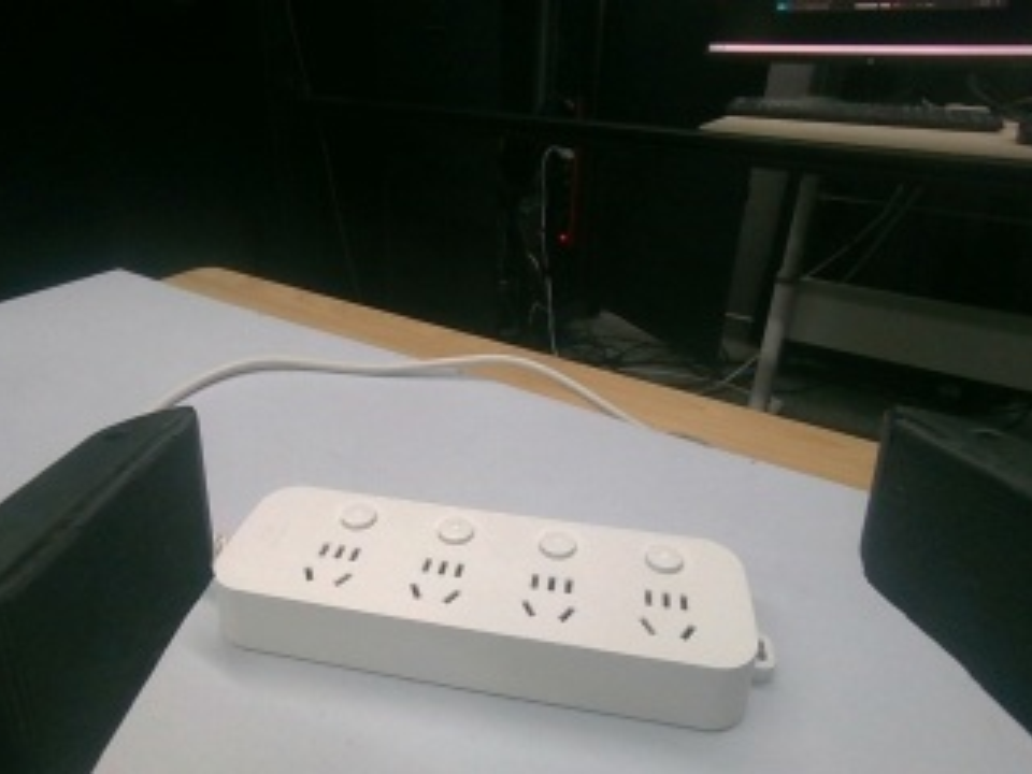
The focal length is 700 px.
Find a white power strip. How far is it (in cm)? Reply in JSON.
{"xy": [585, 617], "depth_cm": 24.8}
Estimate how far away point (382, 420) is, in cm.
43.0
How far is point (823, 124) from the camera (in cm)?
119.2
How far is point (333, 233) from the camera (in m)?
1.662
